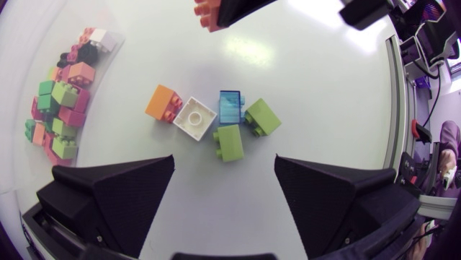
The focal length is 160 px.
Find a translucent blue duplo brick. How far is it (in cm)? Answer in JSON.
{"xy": [231, 100], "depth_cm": 15.0}
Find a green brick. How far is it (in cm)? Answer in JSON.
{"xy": [261, 118], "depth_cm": 14.8}
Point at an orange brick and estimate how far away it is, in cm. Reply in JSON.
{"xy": [166, 103], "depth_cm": 14.8}
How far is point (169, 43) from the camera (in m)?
0.190
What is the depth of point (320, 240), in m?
0.046
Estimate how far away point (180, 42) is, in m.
0.190
